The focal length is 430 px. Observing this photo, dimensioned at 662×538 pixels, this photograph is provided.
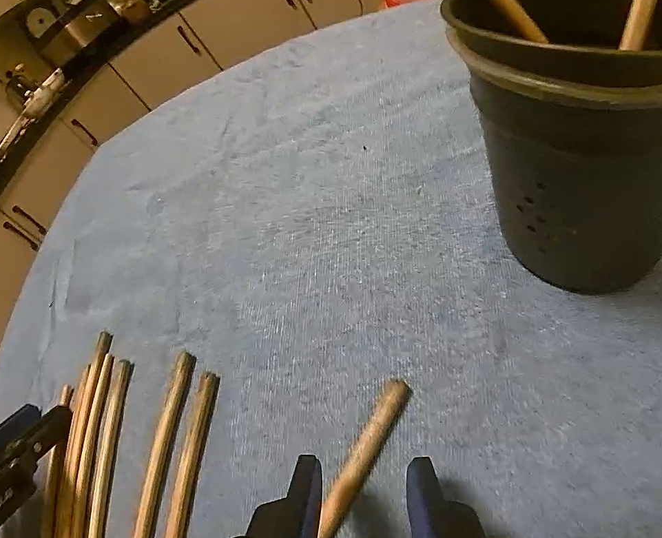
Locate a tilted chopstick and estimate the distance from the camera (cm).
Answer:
(368, 448), 13.5 cm

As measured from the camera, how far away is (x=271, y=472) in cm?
14.8

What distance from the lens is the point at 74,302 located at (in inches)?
11.73

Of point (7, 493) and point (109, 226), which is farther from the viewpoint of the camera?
point (109, 226)

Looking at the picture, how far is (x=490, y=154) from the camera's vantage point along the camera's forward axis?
13.2 cm

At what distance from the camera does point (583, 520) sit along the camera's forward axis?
3.70 inches

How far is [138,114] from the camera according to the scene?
1.437 meters

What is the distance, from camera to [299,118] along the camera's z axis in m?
0.295

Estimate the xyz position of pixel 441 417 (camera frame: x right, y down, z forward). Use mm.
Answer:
(38, 50, 134)

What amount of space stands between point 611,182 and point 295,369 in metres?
0.136

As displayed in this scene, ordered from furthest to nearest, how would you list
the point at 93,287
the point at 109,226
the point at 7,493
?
the point at 109,226 → the point at 93,287 → the point at 7,493

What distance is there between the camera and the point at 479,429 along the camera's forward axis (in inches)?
4.97

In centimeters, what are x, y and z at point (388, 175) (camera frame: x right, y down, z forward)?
(2.9, -5.0, 21.7)

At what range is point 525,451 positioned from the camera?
115mm

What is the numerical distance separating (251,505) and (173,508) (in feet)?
0.131

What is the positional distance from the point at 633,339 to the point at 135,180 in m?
0.403

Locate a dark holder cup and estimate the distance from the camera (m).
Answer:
[589, 158], 0.092 m

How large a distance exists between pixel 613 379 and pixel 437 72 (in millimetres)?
229
